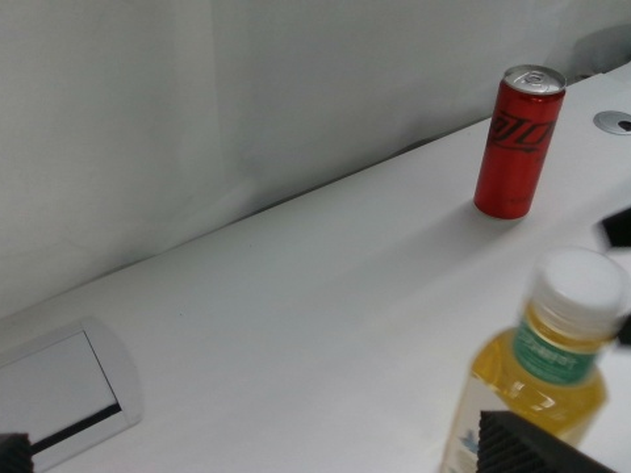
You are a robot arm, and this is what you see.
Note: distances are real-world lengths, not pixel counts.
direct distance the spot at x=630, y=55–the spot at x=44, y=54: 0.84 metres
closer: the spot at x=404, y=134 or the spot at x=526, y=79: The spot at x=526, y=79
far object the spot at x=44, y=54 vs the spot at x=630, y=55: The spot at x=630, y=55
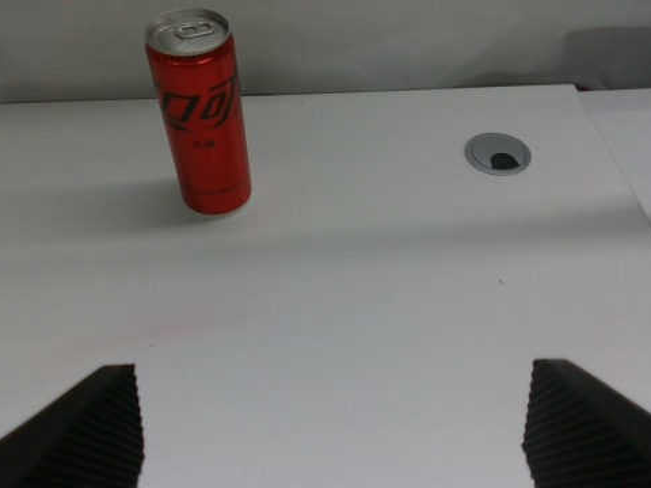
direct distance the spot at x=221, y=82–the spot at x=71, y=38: 0.25 metres
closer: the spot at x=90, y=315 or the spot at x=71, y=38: The spot at x=90, y=315
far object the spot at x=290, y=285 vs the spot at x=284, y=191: The spot at x=284, y=191
